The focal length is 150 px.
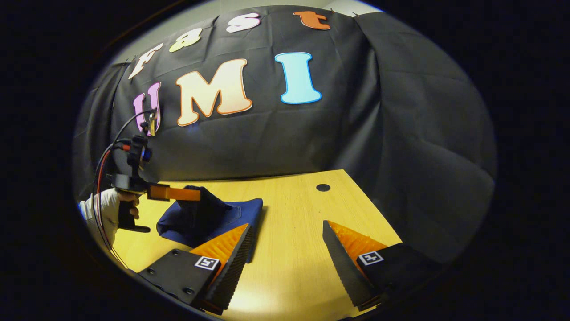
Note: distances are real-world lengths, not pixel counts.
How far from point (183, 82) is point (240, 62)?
11.84 inches

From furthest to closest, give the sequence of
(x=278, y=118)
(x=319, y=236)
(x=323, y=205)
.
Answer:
(x=278, y=118) → (x=323, y=205) → (x=319, y=236)

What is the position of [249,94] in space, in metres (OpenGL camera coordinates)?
(-0.140, 0.319, -0.518)

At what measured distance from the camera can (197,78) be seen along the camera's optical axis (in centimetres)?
46.1

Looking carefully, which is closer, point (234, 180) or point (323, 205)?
point (323, 205)

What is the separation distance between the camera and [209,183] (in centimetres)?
68.3

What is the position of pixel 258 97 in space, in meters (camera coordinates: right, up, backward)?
(-0.104, 0.301, -0.523)

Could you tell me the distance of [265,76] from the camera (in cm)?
49.3

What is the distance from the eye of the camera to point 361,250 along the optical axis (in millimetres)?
77

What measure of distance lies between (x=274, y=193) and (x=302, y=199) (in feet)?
0.387

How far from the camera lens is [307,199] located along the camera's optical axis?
0.477m

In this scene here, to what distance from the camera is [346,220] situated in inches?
13.76

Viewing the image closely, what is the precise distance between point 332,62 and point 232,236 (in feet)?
2.380

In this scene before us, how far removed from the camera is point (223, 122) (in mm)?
553

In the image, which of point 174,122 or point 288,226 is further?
point 174,122

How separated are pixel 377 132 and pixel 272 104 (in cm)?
52.2

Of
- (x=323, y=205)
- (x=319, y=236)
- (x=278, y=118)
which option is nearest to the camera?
(x=319, y=236)

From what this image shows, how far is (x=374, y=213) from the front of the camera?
13.41 inches

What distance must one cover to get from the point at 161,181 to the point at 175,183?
16.2 cm

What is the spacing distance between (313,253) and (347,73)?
75.4cm

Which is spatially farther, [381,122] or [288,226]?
[381,122]

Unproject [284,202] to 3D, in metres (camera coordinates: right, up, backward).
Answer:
(0.003, -0.157, -0.481)

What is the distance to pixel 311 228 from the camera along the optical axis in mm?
349
